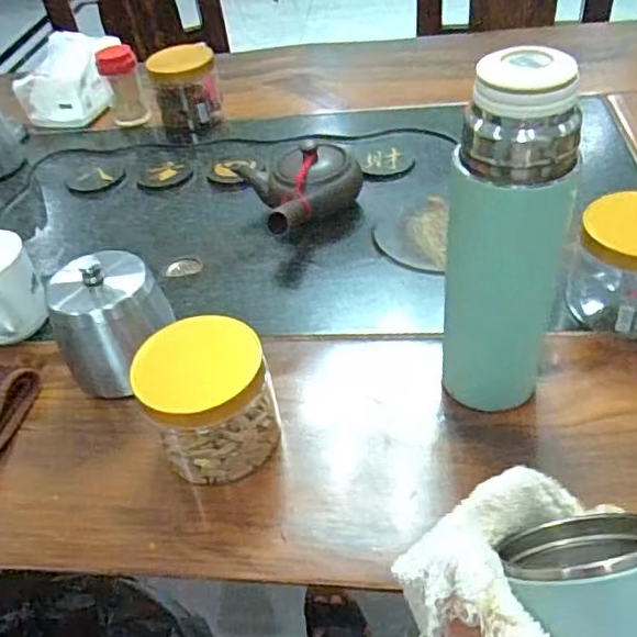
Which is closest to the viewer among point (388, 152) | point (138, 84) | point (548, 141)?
point (548, 141)

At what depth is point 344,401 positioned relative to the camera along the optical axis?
466mm

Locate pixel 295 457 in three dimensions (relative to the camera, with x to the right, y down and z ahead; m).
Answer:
(-0.015, 0.095, 0.433)

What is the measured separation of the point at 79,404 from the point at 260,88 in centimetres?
54.1

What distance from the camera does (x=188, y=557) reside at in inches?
15.26

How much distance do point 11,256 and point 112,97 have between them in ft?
1.278

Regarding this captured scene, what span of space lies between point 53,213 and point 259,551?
0.490 m

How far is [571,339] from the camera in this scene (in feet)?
1.590

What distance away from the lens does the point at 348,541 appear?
1.253ft

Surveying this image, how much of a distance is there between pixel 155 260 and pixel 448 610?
48.3 cm

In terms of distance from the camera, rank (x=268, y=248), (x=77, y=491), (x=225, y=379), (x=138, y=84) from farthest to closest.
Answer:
(x=138, y=84)
(x=268, y=248)
(x=77, y=491)
(x=225, y=379)

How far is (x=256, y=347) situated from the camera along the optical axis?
404 millimetres

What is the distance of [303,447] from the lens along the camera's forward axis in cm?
43.8

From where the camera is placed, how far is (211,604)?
1039 millimetres

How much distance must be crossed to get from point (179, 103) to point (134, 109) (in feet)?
0.253

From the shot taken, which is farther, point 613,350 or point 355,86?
point 355,86

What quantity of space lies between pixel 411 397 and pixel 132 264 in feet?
0.742

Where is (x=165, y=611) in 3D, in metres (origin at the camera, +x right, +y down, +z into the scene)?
(-0.169, 0.323, 0.698)

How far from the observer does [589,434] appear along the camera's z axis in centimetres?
42.1

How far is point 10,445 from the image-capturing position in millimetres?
466

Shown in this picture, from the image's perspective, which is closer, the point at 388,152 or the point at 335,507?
the point at 335,507

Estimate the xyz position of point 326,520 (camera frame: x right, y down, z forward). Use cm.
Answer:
(0.5, 12.6, 39.5)

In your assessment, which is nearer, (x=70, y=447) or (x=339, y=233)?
(x=70, y=447)
